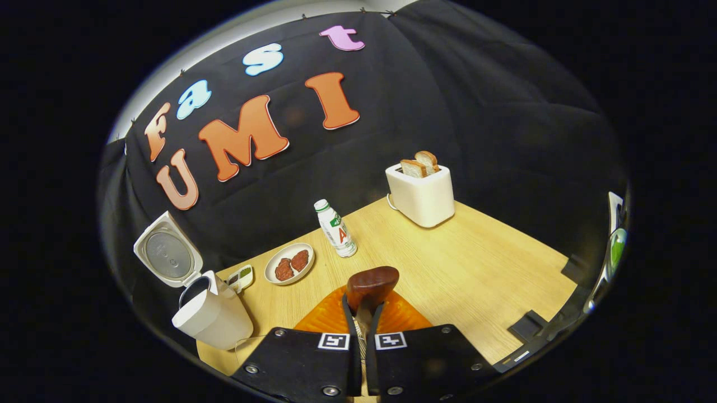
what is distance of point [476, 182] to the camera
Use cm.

It's 79.3 centimeters away.

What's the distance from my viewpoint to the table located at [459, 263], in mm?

The camera is 331 millimeters from the table located at [459, 263].

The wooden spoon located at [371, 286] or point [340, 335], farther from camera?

The farther one is the wooden spoon located at [371, 286].

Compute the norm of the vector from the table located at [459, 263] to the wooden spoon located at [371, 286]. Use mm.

The distance is about 325 millimeters.

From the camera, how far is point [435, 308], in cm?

25.7 centimeters or so.

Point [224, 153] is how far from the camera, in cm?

It's 58.4 centimeters away.

